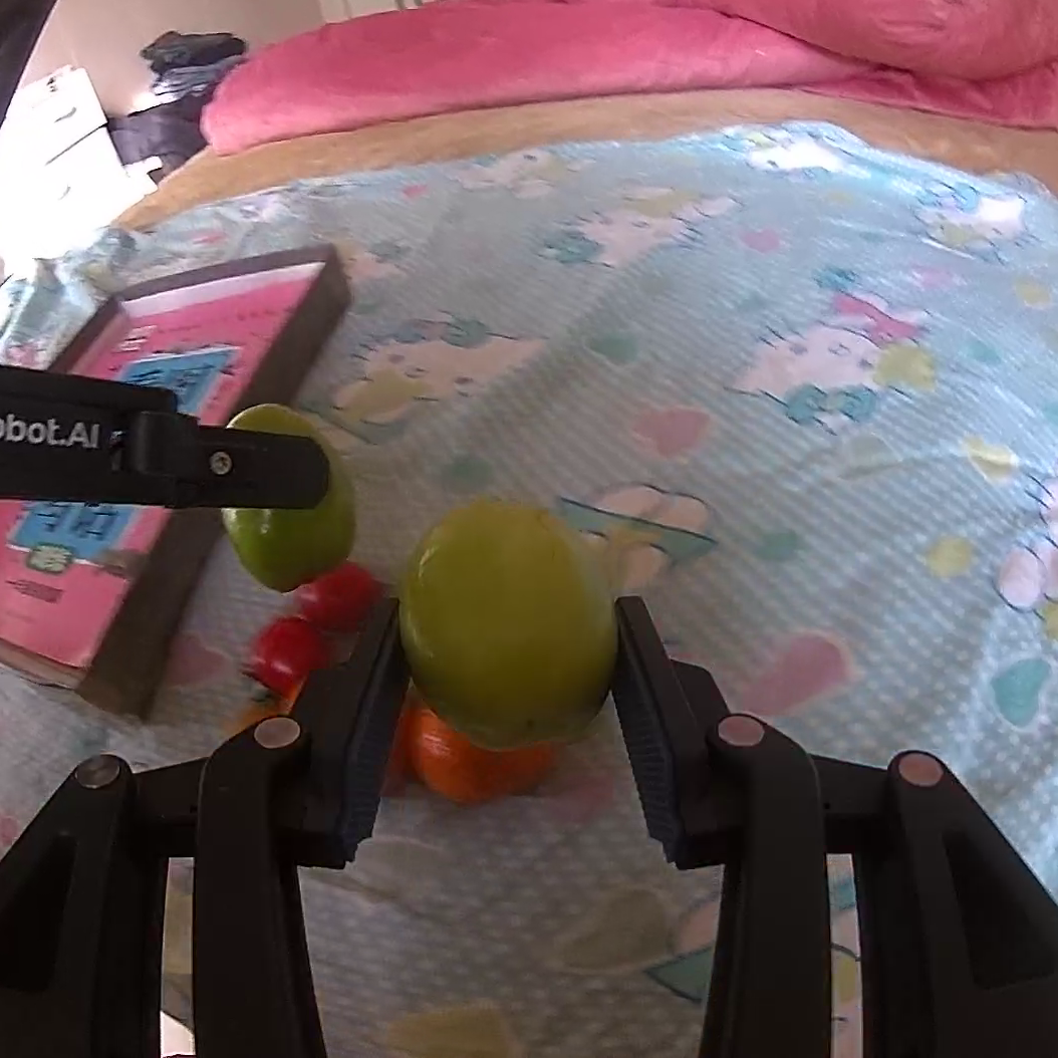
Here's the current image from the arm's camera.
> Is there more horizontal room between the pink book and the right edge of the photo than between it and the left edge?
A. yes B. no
A.
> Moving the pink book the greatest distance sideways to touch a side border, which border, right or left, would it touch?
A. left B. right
B.
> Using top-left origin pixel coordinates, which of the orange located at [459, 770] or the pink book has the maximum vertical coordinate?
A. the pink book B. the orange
B.
